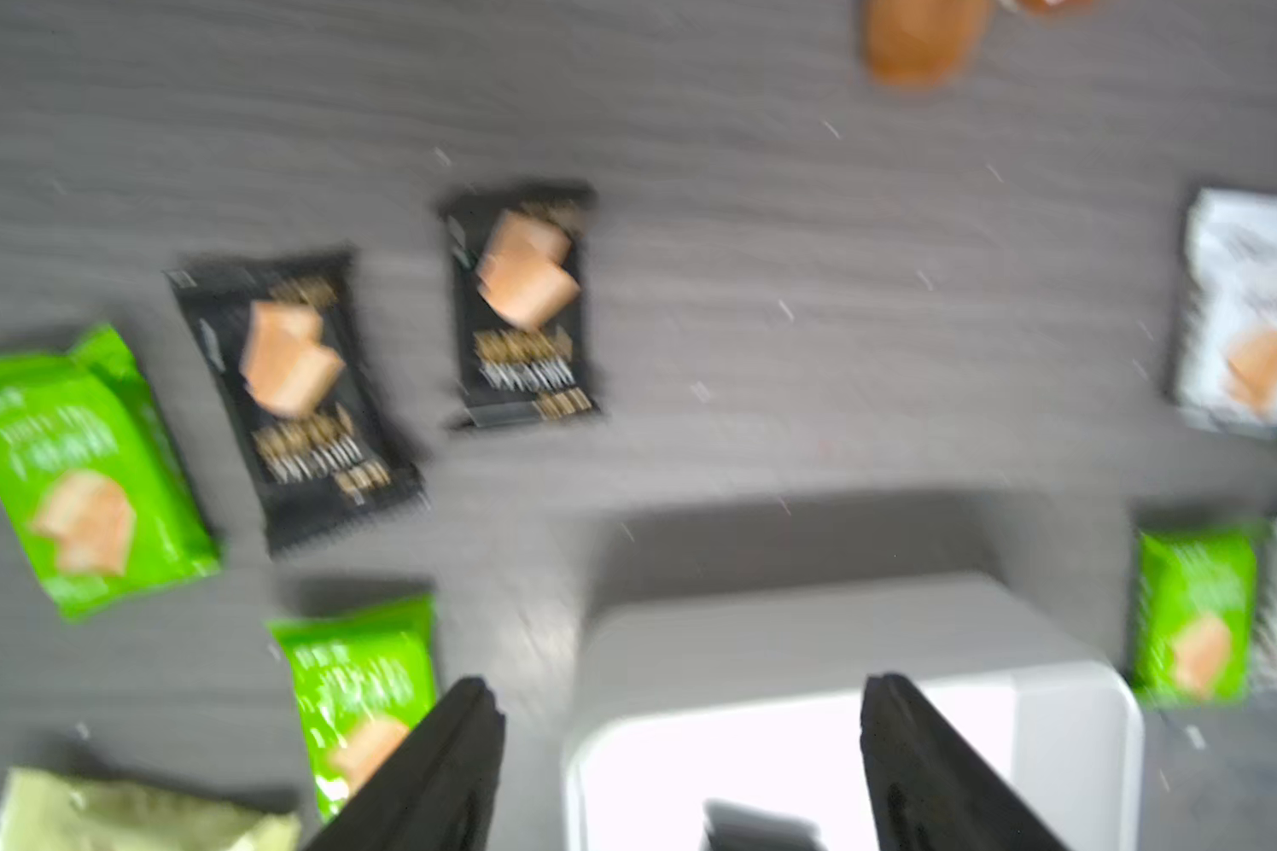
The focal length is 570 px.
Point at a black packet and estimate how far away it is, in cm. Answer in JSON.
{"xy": [327, 461], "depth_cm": 18.9}
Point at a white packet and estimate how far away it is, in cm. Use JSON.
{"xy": [1255, 237], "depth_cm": 22.1}
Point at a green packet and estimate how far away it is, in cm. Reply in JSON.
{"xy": [60, 415], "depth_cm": 17.8}
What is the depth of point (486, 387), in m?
0.192
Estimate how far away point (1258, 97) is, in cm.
22.5
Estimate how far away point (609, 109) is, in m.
0.197
